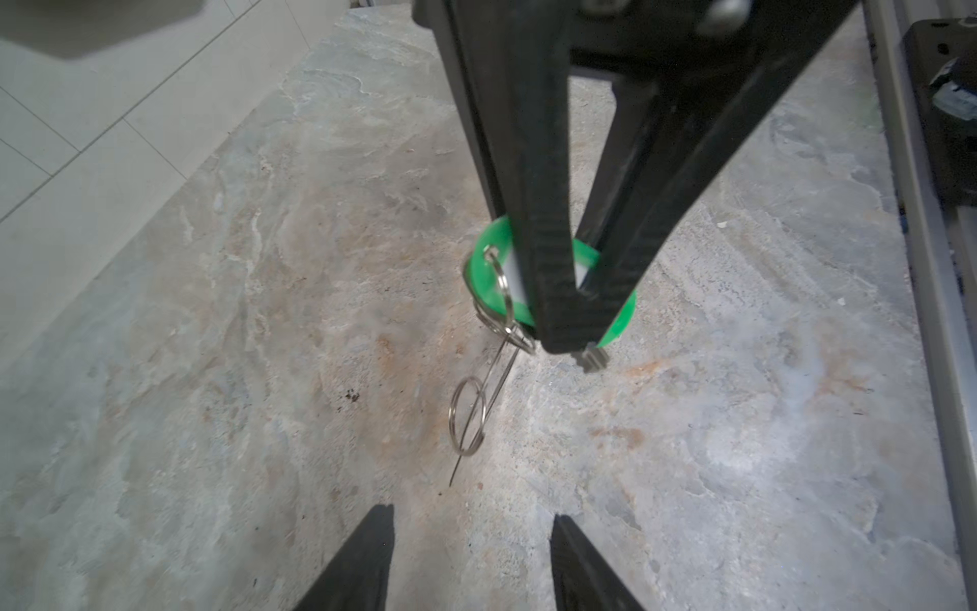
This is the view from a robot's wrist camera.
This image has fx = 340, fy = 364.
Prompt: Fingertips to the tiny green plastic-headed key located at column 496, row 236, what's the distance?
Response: Something like 7.2 centimetres.

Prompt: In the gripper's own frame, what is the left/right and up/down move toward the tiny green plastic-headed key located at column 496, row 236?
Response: Go 0.6 centimetres right and 7.0 centimetres up.

